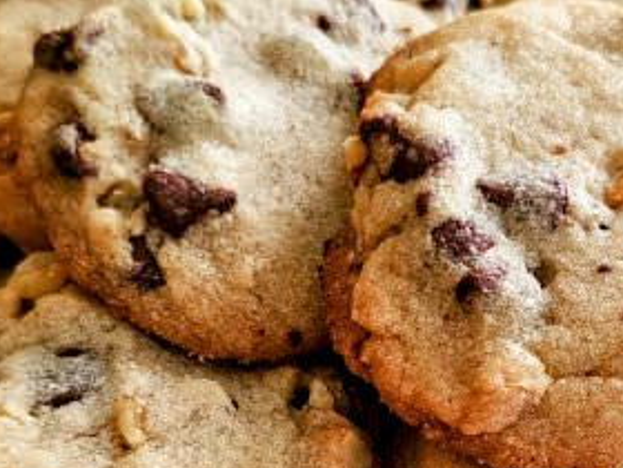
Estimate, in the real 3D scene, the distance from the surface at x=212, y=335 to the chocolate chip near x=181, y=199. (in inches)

Roughly 0.8in in a straight line.

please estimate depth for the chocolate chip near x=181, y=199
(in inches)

Depth: 12.7in.

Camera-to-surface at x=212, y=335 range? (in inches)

It's about 12.8in away.

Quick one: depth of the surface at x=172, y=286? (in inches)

Depth: 12.7in.

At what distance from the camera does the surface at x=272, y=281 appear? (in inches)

That's 12.8in.

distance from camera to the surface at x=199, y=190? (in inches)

Roughly 12.8in.

